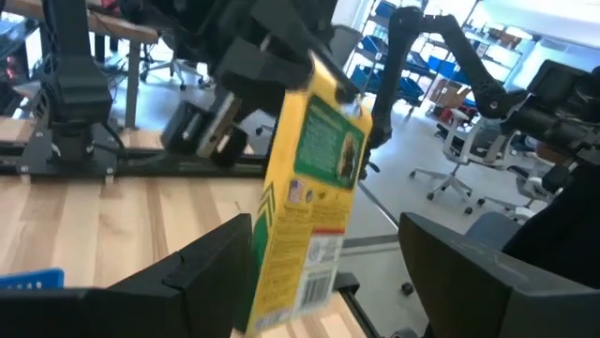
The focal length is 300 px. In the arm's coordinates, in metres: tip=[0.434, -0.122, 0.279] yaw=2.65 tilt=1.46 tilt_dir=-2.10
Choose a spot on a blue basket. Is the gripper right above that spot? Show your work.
Blue basket: pixel (47, 278)
Going straight down, the gripper lands: below the picture
Offset right in the picture ~ -0.207 m
Offset up in the picture ~ 0.128 m
Picture right, in the arm's axes = (cos(yaw), sin(yaw)) = (cos(2.65), sin(2.65)) = (-0.882, 0.472)
Picture up, in the arm's axes = (-sin(yaw), cos(yaw)) = (-0.472, -0.882)
Move = offset right * picture right + offset up * picture up = -0.207 * (-0.882, 0.472) + 0.128 * (-0.472, -0.882) = (0.122, -0.211) m
Goal = tip + move = (0.434, -0.122) + (0.122, -0.211) = (0.556, -0.333) m
Distance to move = sqrt(0.122**2 + (-0.211)**2) = 0.244 m
Lined up (within 0.02 m)? 0.244 >= 0.02, so no
